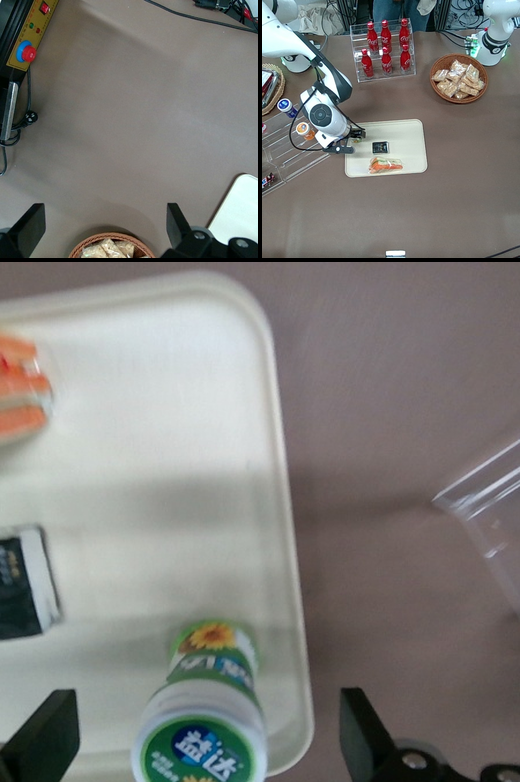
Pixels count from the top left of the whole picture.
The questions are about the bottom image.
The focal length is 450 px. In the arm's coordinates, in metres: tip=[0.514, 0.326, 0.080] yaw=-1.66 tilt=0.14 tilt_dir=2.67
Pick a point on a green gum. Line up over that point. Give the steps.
Green gum: pixel (202, 736)
Where the gripper would land: (231, 594)
Offset right in the picture ≈ -0.006 m
Offset up in the picture ≈ -0.025 m
Picture right, in the arm's axes = (cos(yaw), sin(yaw)) = (cos(-1.66), sin(-1.66)) = (-0.089, -0.996)
Picture up, in the arm's axes = (-sin(yaw), cos(yaw)) = (0.996, -0.089)
Move = offset right × picture right + offset up × picture up = -0.006 × (-0.089, -0.996) + (-0.025) × (0.996, -0.089) = (-0.024, 0.008) m
Target = tip + move = (0.514, 0.326) + (-0.024, 0.008) = (0.490, 0.334) m
Distance to move = √((-0.024)² + 0.008²) = 0.025 m
Already lined up (within 0.02 m)? 0.025 ≥ 0.02, so no
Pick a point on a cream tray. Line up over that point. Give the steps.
Cream tray: pixel (156, 401)
Where the gripper would land: (231, 594)
Offset right in the picture ≈ -0.035 m
Offset up in the picture ≈ 0.102 m
Picture right, in the arm's axes = (cos(yaw), sin(yaw)) = (cos(-1.66), sin(-1.66)) = (-0.089, -0.996)
Picture up, in the arm's axes = (-sin(yaw), cos(yaw)) = (0.996, -0.089)
Move = offset right × picture right + offset up × picture up = -0.035 × (-0.089, -0.996) + 0.102 × (0.996, -0.089) = (0.105, 0.026) m
Target = tip + move = (0.514, 0.326) + (0.105, 0.026) = (0.619, 0.352) m
Distance to move = √(0.105² + 0.026²) = 0.108 m
Already lined up (within 0.02 m)? 0.108 ≥ 0.02, so no
